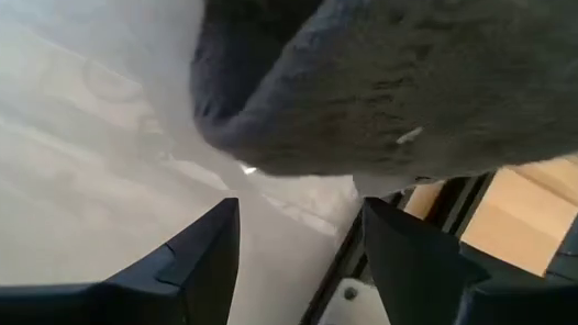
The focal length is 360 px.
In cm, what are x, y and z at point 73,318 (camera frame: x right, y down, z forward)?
(-2.2, 1.6, 3.5)

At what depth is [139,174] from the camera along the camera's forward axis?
242 mm

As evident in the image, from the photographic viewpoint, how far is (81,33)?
0.22m

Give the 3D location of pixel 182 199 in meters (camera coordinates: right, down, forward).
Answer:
(-0.076, 0.026, 0.252)

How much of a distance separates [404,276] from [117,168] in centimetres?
21.3

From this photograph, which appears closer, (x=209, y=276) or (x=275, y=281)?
(x=209, y=276)

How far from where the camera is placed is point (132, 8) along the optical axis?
0.723 ft

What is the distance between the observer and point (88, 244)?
0.799 ft

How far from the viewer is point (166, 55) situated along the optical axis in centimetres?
23.0

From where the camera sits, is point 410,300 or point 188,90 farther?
point 188,90

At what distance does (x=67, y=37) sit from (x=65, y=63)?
0.02 metres

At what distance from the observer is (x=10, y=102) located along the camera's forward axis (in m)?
0.21

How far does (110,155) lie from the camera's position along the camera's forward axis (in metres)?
0.23

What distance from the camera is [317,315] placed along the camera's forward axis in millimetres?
278

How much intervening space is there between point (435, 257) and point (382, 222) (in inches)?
0.84

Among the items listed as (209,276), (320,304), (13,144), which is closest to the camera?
(209,276)

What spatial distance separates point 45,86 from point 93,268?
0.13 meters

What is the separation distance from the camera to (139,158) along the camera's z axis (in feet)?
0.79

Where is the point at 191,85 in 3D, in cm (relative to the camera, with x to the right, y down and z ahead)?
(-6.6, -5.2, 23.8)

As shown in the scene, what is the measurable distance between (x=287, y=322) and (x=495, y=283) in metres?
0.26

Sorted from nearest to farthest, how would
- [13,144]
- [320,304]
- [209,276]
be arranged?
[209,276] → [13,144] → [320,304]

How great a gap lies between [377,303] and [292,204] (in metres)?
0.10

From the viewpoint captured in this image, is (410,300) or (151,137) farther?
(151,137)
